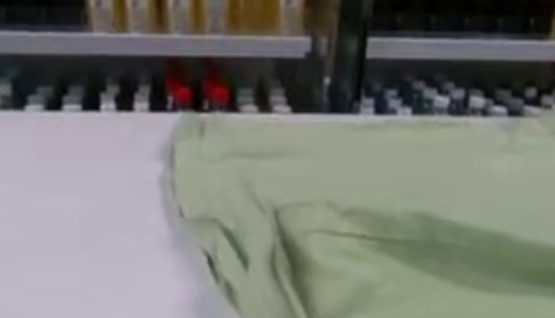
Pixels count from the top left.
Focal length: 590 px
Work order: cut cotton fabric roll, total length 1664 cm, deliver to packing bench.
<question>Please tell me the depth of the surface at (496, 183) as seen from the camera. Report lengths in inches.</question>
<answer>16.7 inches.</answer>
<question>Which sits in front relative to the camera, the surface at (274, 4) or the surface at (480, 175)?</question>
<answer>The surface at (480, 175).</answer>
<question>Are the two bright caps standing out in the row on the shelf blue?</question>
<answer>No, they are red.</answer>
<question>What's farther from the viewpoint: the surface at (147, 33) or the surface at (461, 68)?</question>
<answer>The surface at (461, 68).</answer>
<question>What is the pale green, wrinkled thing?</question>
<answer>It is a piece of cloth.</answer>
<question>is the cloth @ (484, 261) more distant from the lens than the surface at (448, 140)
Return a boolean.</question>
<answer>False</answer>
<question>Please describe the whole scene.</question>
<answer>A wrinkled piece of fabric lies on a white surface, covering most of the right side. Behind it are dark shelves with light-colored edges, holding rows of small items that look blurry.</answer>
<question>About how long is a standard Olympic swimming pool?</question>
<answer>50 meters</answer>
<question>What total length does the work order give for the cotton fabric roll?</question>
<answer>The work order gives a total length of 1664 cm.</answer>
